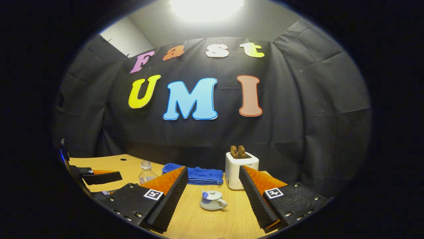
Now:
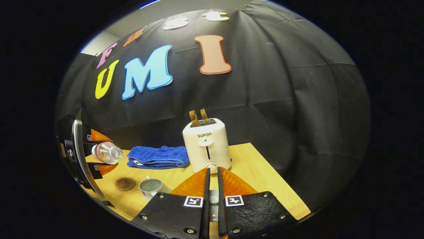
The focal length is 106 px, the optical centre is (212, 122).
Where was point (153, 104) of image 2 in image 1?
[196, 132]
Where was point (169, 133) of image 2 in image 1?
[205, 158]
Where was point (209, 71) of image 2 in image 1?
[246, 113]
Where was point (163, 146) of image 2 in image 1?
[197, 167]
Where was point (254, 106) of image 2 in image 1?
[274, 144]
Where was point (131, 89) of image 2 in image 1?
[175, 113]
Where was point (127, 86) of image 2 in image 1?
[170, 107]
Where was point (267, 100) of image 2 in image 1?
[284, 141]
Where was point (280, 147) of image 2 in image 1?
[287, 175]
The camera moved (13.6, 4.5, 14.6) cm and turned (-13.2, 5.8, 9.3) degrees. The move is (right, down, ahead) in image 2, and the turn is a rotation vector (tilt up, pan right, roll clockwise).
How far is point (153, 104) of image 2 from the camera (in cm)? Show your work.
Same point in image 1: (196, 132)
Lens distortion: too large to triangulate
Depth by eye ≈ 46.5 cm
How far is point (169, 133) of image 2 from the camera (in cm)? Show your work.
Same point in image 1: (205, 158)
Lens distortion: too large to triangulate
Depth by eye ≈ 49.5 cm
